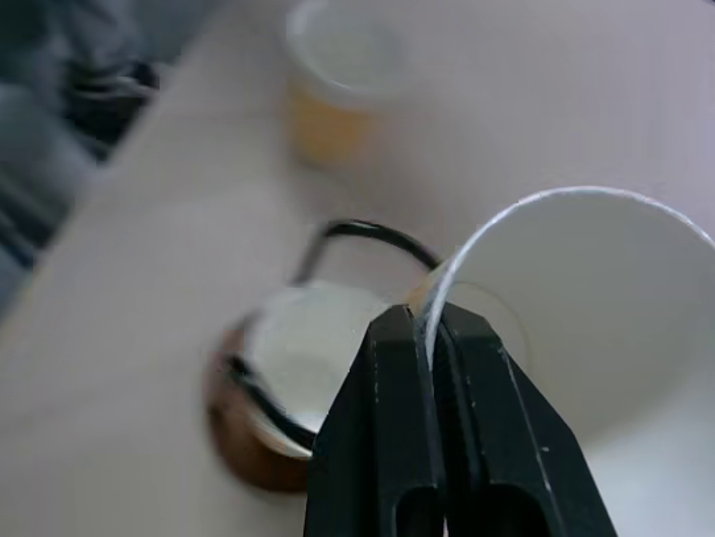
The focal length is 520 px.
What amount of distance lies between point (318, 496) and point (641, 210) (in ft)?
0.247

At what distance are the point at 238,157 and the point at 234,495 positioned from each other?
0.210m

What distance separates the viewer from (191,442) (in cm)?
27.5

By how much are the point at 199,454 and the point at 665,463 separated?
9.02 inches

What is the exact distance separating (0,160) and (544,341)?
1.501 feet

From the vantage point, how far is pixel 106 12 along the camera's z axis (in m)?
1.002

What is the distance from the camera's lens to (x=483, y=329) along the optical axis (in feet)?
0.254

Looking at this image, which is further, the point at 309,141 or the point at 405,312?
the point at 309,141

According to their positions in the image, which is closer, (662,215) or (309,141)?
(662,215)

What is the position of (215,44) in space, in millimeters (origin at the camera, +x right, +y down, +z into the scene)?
(-105, -167, 384)

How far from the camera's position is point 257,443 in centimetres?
27.7

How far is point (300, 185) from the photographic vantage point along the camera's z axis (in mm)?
356

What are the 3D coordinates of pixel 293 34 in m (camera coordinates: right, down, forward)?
(-0.038, -0.137, 0.304)

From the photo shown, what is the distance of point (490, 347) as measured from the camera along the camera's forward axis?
73 millimetres

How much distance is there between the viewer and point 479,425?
6.3 cm

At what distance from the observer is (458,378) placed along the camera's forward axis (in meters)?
0.070

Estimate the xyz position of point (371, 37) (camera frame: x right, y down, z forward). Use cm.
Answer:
(0.9, -14.6, 32.7)

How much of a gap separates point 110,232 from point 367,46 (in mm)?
195

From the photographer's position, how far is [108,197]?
0.314 m

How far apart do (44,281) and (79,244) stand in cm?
2.8
